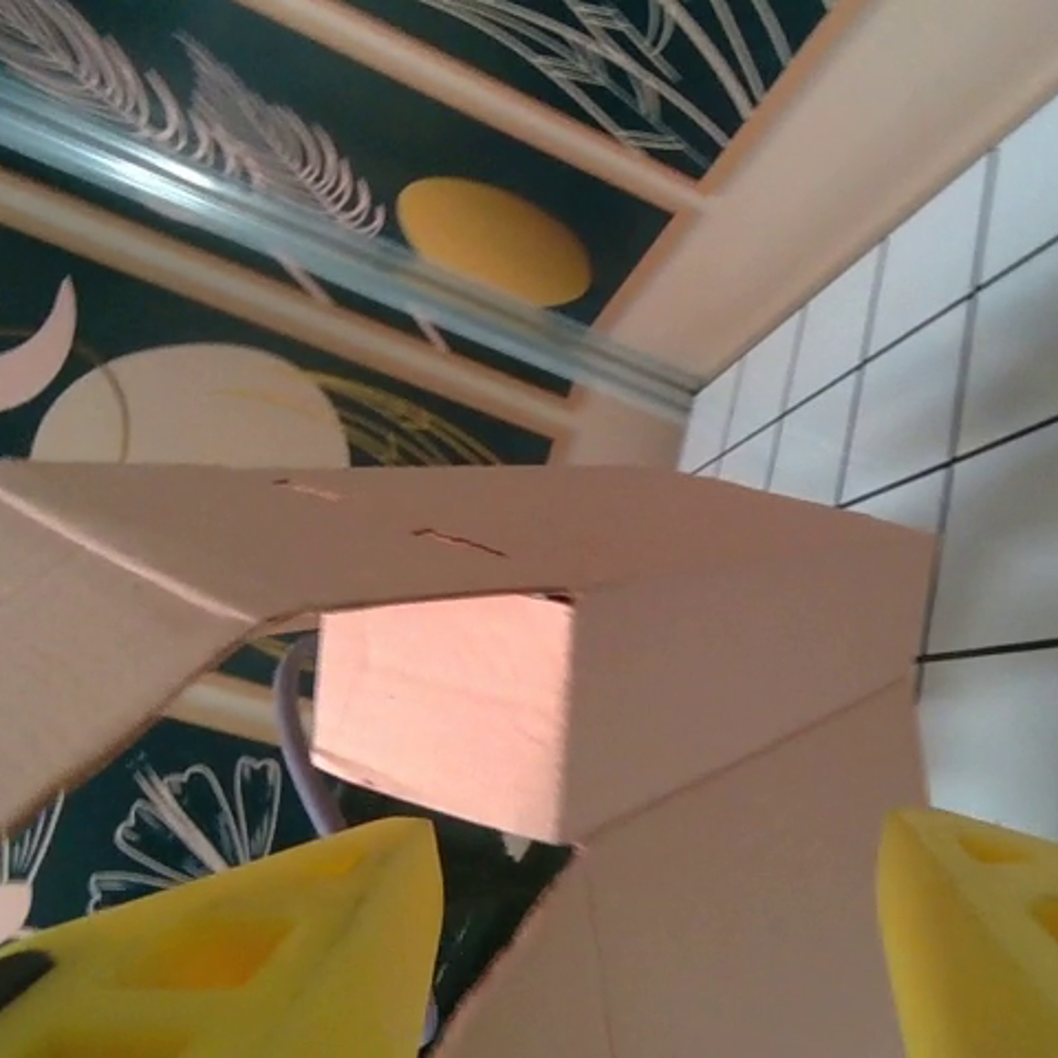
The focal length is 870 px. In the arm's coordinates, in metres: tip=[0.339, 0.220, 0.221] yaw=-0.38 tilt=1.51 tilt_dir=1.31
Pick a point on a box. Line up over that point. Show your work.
Box: at (748, 730)
Spot straight below the gripper: right of the picture
Gap right in the picture ≈ -0.032 m
Gap up in the picture ≈ 0.062 m
Picture right, in the arm's axes = (cos(yaw), sin(yaw)) = (cos(-0.38), sin(-0.38)) = (0.929, -0.371)
Picture up, in the arm's axes = (-sin(yaw), cos(yaw)) = (0.371, 0.929)
Move = gap right × picture right + gap up × picture up = -0.032 × (0.929, -0.371) + 0.062 × (0.371, 0.929) = (-0.007, 0.069) m
Target = tip + move = (0.339, 0.220) + (-0.007, 0.069) = (0.332, 0.289) m
Distance to move = √((-0.007)² + 0.069²) = 0.069 m
Already lined up (within 0.02 m)? 0.069 ≥ 0.02, so no
